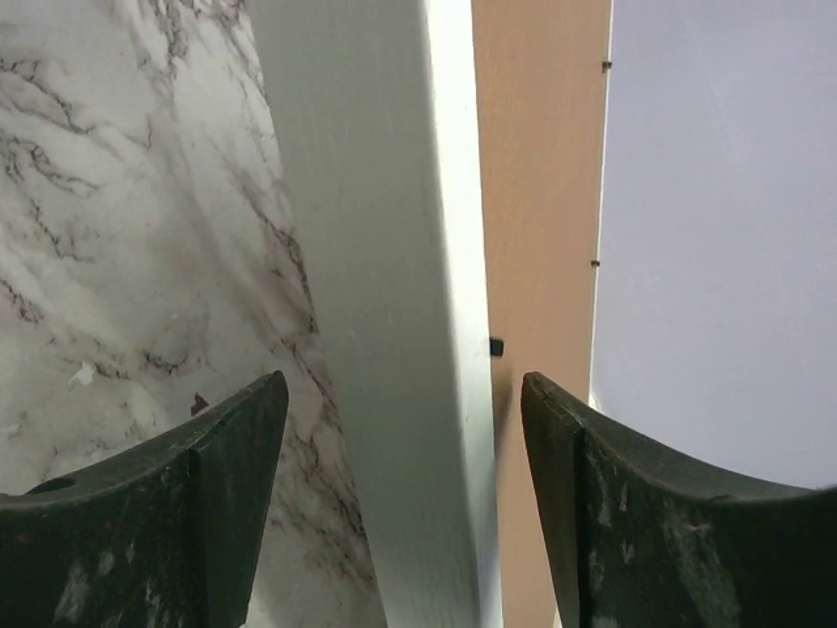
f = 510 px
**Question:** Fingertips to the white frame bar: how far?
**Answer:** 95mm

